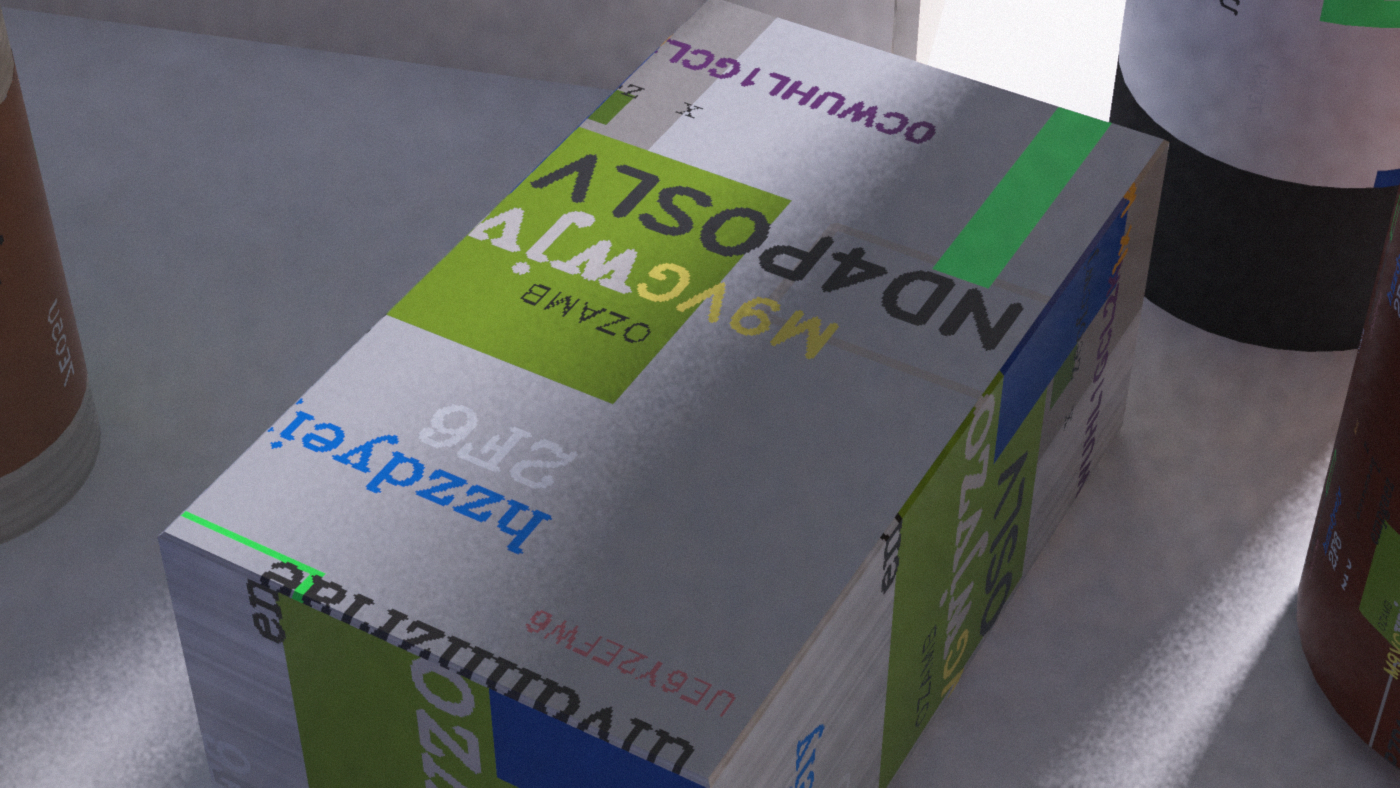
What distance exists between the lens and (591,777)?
12.25 inches

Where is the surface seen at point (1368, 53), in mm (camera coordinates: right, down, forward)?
(116, -59, 412)

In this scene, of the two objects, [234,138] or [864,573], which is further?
[234,138]

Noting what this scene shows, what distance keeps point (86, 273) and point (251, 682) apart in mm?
161

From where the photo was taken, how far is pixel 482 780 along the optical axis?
1.069 ft

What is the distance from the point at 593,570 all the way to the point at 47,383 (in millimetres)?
134

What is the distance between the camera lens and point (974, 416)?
34.9 centimetres

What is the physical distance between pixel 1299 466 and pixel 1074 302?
82 mm

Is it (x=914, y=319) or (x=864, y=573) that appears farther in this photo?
(x=914, y=319)

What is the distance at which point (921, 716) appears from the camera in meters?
0.383

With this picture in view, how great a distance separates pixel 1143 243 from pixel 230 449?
0.170 m

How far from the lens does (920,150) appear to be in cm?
39.6

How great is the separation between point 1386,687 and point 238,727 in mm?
177

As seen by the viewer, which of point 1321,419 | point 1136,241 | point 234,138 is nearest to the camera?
point 1136,241

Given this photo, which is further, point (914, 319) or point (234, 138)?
point (234, 138)

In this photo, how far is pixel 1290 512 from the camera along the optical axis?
42.7cm

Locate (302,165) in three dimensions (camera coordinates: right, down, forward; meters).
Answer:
(-0.084, -0.049, 0.503)

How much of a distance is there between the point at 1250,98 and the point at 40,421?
0.222 metres

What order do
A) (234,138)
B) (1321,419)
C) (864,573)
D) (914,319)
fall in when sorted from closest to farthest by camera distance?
(864,573) → (914,319) → (1321,419) → (234,138)

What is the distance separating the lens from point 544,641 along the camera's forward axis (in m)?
0.316

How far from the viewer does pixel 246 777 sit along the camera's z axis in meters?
0.361

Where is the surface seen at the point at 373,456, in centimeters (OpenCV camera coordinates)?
(-4.7, 0.9, 34.2)

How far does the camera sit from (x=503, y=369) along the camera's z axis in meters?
0.355
